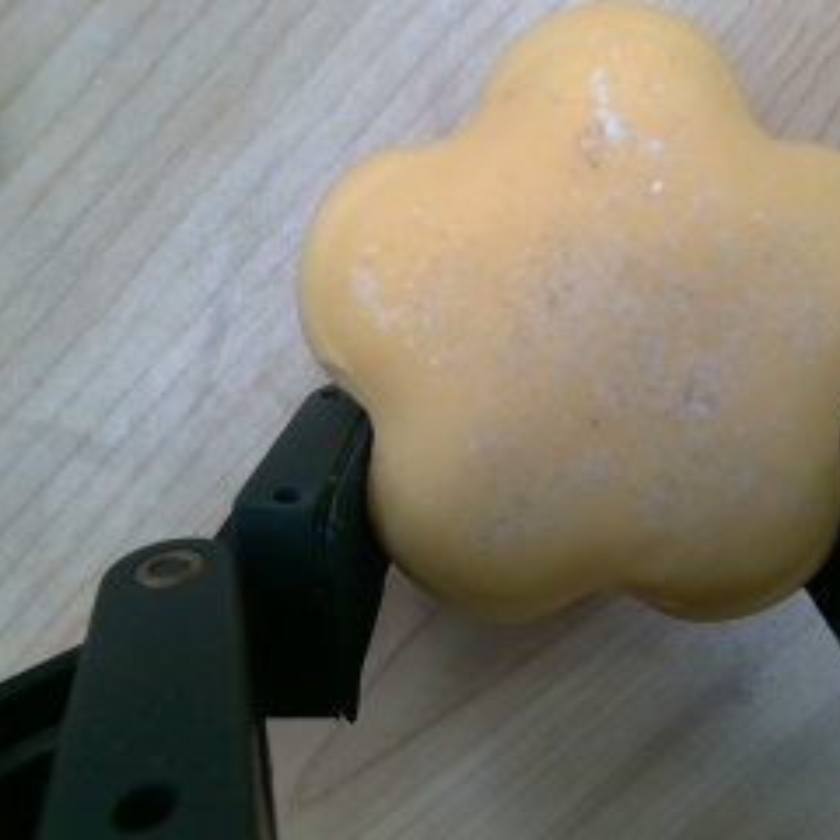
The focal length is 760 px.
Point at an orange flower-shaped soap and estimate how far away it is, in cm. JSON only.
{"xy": [617, 281], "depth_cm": 6.9}
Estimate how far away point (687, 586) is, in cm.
7.5
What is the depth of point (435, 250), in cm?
7.1
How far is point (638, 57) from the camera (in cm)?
6.8
